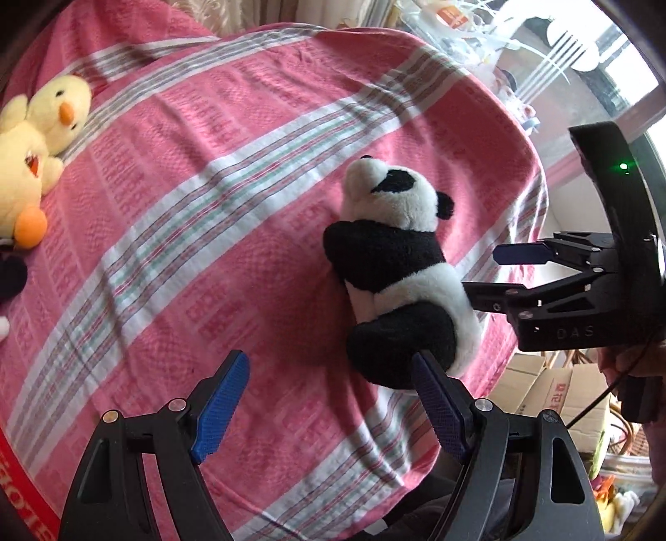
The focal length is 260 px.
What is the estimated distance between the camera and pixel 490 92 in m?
0.231

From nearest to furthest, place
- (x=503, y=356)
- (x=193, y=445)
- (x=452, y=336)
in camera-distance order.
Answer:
(x=193, y=445), (x=452, y=336), (x=503, y=356)

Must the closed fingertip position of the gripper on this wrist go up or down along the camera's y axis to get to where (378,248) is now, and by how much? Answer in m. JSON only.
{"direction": "up", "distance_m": 0.056}

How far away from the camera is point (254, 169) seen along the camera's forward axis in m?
0.210

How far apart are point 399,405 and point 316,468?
3.45 inches

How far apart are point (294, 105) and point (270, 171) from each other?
4.24 inches

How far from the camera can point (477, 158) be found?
267 millimetres

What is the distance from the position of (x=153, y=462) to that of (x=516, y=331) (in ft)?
0.901

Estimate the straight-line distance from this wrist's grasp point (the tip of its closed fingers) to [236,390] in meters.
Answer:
0.053

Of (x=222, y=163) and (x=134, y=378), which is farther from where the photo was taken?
(x=222, y=163)

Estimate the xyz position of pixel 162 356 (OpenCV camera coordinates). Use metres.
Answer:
(-0.127, 0.055, 0.159)

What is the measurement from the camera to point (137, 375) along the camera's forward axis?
0.493 ft

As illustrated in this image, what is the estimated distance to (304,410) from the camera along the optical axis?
17.6 centimetres

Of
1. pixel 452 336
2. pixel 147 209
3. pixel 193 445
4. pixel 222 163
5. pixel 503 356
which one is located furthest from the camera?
pixel 503 356

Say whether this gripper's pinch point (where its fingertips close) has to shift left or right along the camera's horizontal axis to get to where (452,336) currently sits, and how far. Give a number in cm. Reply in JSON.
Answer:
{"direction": "right", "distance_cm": 7.1}

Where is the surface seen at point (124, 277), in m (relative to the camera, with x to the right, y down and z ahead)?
(-0.170, -0.005, 0.161)

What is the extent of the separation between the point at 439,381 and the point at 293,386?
0.398ft

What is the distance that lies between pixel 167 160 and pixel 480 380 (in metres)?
0.385

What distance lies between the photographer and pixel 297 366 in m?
0.183

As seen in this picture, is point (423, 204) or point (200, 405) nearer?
point (200, 405)

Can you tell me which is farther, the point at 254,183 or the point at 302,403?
the point at 254,183

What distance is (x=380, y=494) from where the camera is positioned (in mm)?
173

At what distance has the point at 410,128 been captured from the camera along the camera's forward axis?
26.5 cm

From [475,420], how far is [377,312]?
0.093 meters

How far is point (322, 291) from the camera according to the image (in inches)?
7.87

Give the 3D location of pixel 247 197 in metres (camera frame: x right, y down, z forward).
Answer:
(-0.070, -0.074, 0.201)

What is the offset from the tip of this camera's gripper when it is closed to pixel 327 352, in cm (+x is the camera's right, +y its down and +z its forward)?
(-0.2, 1.7, 6.0)
